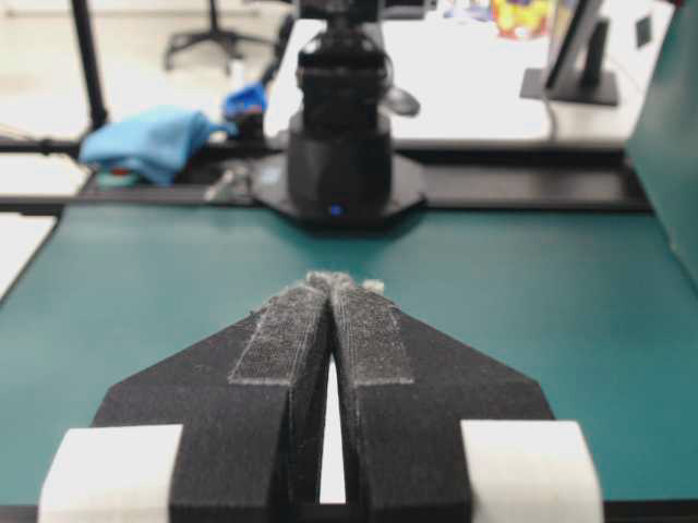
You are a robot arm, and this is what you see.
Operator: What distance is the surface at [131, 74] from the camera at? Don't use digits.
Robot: Three hundred thirty-three centimetres.
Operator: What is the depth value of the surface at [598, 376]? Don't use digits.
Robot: Fifty-eight centimetres.
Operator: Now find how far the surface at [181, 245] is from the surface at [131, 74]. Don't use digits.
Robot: Two hundred eighty-six centimetres.
